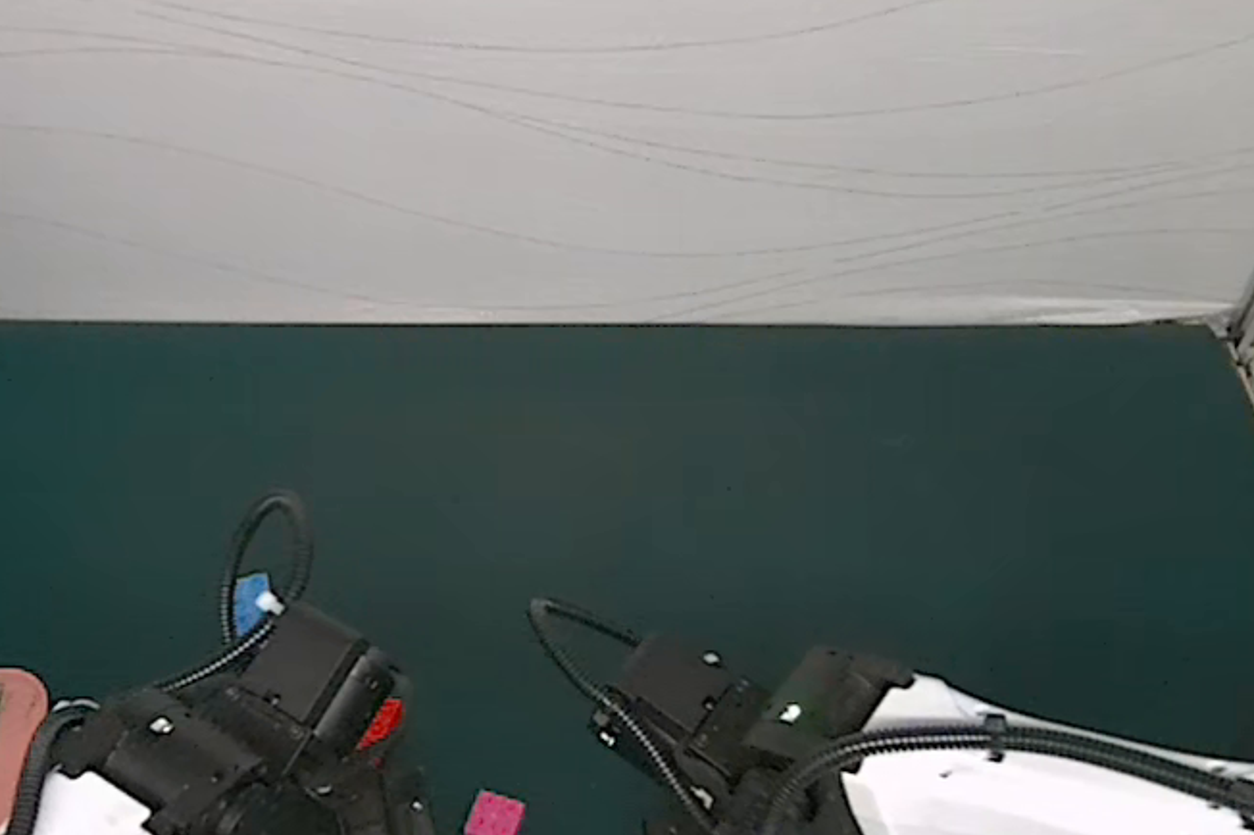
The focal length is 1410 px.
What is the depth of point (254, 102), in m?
1.10
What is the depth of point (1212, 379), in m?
1.24
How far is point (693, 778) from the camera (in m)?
0.66
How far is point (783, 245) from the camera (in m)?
1.23
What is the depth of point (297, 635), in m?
0.65
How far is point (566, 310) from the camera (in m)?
1.26
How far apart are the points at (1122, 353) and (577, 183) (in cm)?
52.0
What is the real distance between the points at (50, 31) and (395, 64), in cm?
25.4
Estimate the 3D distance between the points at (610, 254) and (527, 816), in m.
0.52
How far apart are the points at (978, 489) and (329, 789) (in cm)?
62.9
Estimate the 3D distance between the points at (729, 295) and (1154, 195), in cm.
35.9
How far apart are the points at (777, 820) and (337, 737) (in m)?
0.21
